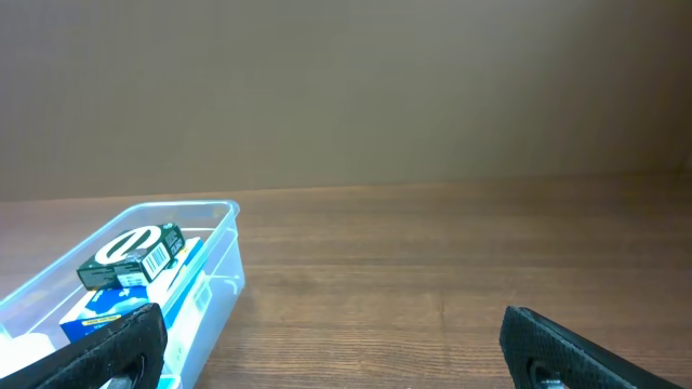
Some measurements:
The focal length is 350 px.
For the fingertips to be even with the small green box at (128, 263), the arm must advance 169 millimetres.
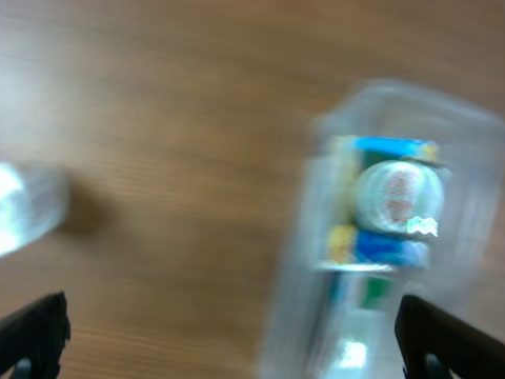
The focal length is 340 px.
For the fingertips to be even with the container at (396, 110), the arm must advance 303 millimetres.
